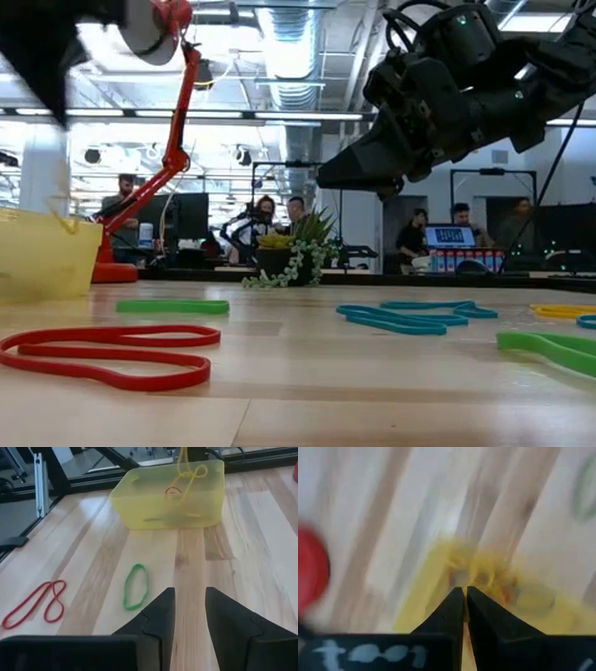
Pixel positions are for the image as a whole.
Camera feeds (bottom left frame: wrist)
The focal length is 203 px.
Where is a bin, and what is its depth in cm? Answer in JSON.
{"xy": [170, 497], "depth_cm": 31.0}
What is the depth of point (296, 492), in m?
0.373
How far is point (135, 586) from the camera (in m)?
0.269
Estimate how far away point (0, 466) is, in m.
3.336
